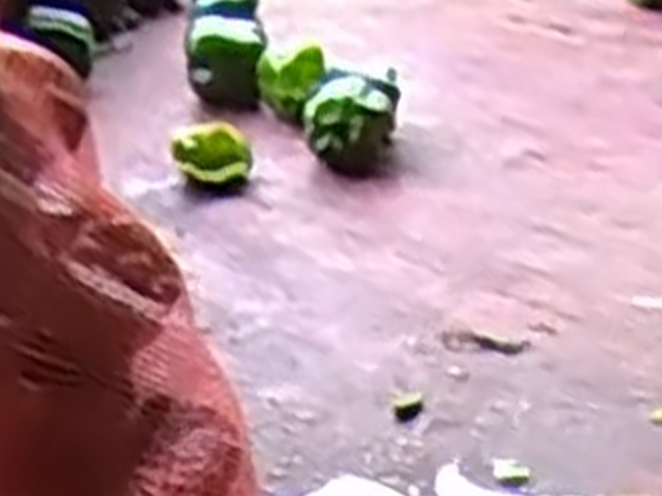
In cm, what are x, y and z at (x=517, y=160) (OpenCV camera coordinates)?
(17.0, -8.0, 142.3)

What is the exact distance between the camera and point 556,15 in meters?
1.88

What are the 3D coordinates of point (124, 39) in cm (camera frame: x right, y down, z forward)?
(-24.2, -24.5, 191.7)

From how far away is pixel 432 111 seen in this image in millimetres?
1595

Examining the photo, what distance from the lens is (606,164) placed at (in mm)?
1395

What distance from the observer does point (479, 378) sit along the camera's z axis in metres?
1.02

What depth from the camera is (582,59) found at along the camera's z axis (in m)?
1.73

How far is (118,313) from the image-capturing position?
0.88 meters

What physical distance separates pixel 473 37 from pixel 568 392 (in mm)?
888

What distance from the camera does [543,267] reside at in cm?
118.4

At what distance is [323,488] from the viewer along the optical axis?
90.3 centimetres

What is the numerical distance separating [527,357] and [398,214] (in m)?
0.30

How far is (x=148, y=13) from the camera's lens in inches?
76.71

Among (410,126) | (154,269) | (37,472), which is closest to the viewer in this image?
(37,472)

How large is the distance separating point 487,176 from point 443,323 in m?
0.31

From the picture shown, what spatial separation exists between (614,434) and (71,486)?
1.105ft

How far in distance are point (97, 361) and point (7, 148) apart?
0.416ft

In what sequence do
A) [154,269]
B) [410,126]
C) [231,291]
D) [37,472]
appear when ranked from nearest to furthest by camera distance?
[37,472], [154,269], [231,291], [410,126]

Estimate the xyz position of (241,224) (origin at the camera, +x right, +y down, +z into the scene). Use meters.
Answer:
(-0.073, -0.018, 1.309)

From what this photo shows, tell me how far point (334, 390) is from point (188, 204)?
0.36 m

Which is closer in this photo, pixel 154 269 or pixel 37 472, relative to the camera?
pixel 37 472

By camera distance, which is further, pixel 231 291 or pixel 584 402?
pixel 231 291
